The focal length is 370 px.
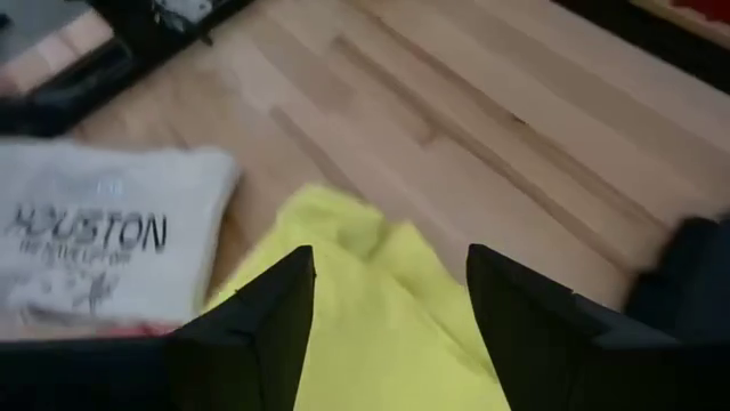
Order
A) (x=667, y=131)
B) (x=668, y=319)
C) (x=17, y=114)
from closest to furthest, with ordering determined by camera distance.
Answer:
(x=668, y=319) → (x=667, y=131) → (x=17, y=114)

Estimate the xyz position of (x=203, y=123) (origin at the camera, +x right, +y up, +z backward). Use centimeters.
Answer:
(-17.6, 8.9, -40.4)

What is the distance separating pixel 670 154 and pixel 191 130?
1.500 feet

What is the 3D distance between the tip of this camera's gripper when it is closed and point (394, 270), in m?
0.177

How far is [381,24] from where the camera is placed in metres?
0.418

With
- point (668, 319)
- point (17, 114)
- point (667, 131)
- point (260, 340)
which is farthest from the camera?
point (17, 114)

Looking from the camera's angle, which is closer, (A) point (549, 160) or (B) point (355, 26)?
(A) point (549, 160)

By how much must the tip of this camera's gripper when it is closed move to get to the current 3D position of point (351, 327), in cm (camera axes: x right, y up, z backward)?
(-1.8, -6.4, -14.0)

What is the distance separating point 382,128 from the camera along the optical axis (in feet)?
1.191

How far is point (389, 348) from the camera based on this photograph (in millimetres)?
249

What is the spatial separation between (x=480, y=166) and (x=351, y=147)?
0.122 meters

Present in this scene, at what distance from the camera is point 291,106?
393mm

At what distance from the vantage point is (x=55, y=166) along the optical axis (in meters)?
0.391

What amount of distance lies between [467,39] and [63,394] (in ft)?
1.397

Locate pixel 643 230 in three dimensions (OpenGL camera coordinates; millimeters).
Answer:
(218, -20, -284)

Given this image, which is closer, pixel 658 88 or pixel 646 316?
pixel 646 316

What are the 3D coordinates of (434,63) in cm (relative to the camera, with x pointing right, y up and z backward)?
(7.4, 14.8, -38.4)

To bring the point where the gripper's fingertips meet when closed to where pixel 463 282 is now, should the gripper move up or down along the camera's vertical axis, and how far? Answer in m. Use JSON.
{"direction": "down", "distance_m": 0.043}

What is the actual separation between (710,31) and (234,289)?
482 millimetres

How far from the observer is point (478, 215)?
1.022ft

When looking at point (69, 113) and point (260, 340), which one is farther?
point (69, 113)

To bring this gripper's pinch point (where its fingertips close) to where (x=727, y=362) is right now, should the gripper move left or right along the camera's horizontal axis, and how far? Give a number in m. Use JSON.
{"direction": "right", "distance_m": 0.029}

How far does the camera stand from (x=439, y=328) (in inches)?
10.35

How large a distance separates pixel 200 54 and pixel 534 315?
49.0cm

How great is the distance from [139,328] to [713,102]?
1.722ft

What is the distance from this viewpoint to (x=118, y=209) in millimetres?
355

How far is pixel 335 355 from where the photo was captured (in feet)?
0.785
